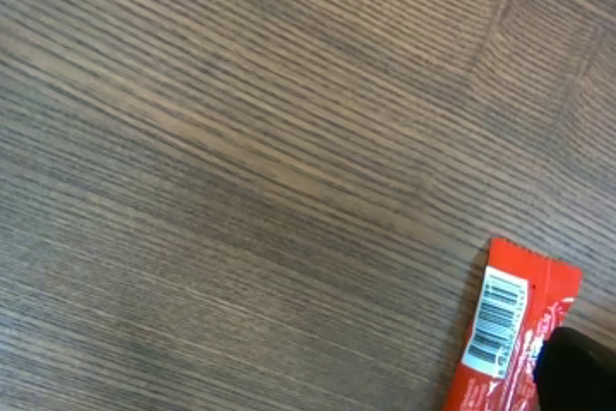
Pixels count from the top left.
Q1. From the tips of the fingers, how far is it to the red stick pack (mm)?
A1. 123

